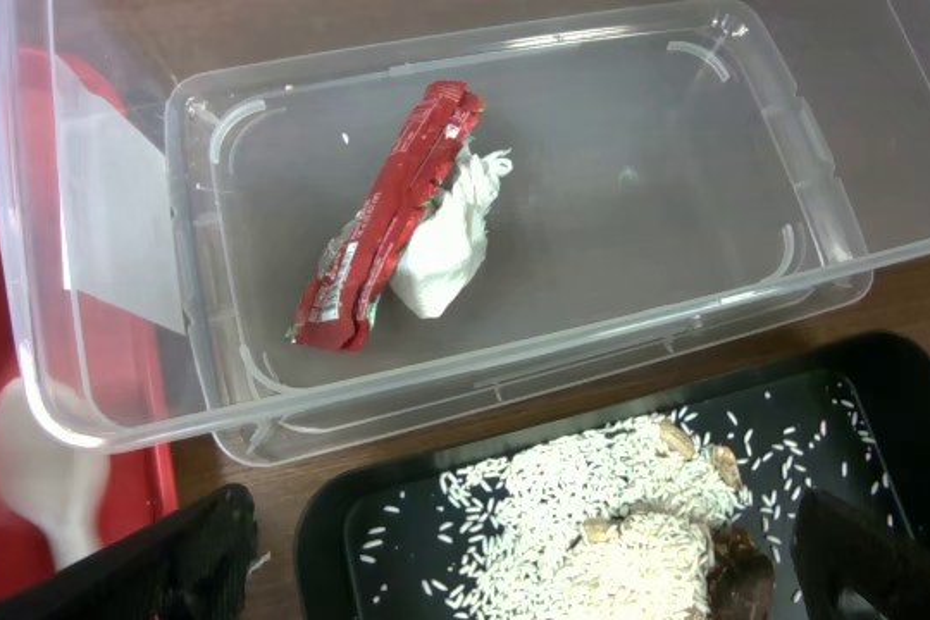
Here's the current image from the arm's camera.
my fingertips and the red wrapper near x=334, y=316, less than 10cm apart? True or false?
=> false
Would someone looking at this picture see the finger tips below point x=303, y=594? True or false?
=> false
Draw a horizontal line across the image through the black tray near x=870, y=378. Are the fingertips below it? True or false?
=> true
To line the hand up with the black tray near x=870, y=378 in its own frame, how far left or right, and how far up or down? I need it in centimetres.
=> right by 16.2cm and down by 6.7cm
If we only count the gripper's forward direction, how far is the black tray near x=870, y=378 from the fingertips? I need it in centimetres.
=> 15.3cm
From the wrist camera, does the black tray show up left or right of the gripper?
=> right
